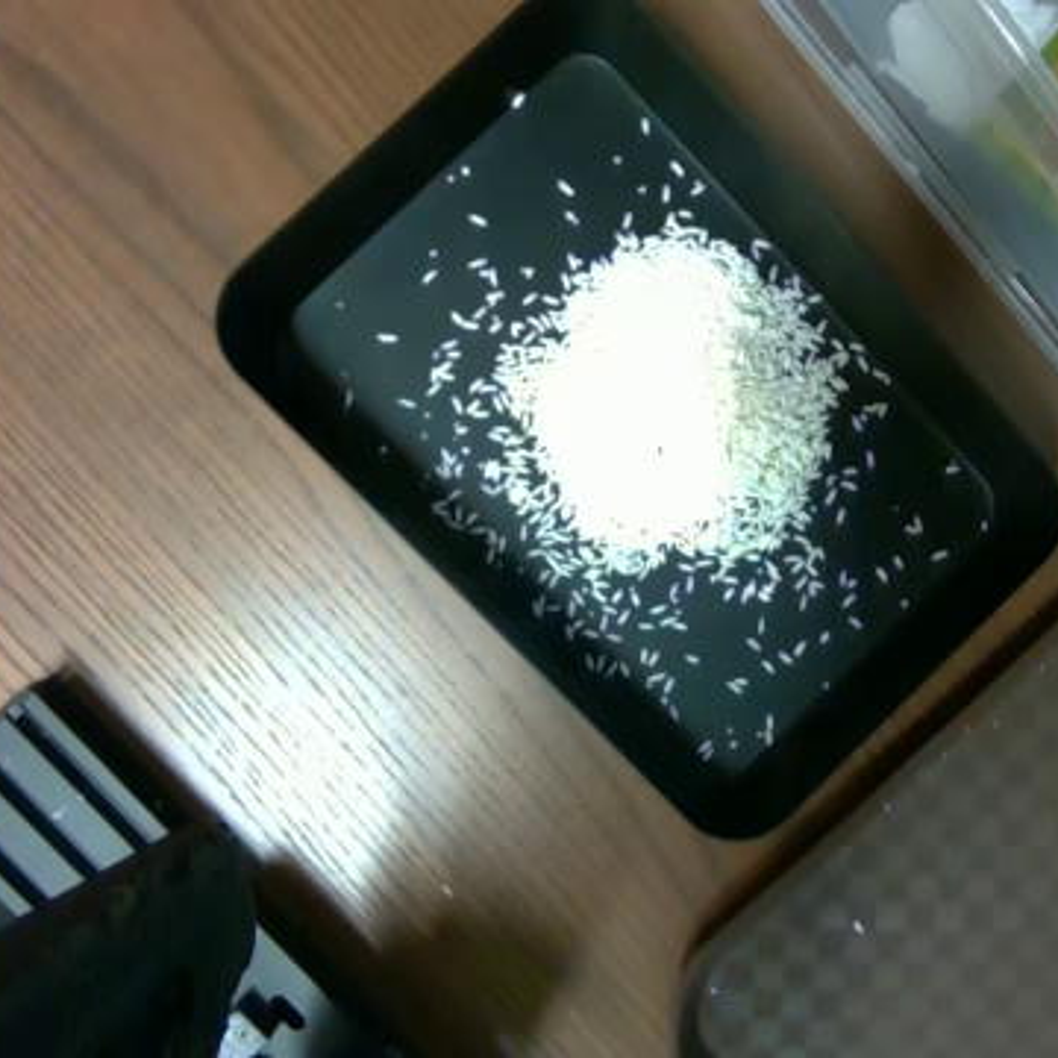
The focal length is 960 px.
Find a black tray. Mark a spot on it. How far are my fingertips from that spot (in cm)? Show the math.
Where the fingertips would meet: at (663, 867), depth ≈ 9.5 cm
Black tray: at (577, 104), depth ≈ 36.3 cm
Ahead = object depth - fingertip depth = 36.3 - 9.5 = 26.8 cm
Right of the fingertips ≈ -3.6 cm
Down from the fingertips ≈ -19.6 cm
Distance = sqrt(ahead^2 + right^2 + down^2) = sqrt(26.8^2 + (-3.6)^2 + (-19.6)^2) = 33.4 cm
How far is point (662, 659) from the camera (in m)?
0.377
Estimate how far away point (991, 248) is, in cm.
37.9
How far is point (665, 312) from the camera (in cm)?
37.0
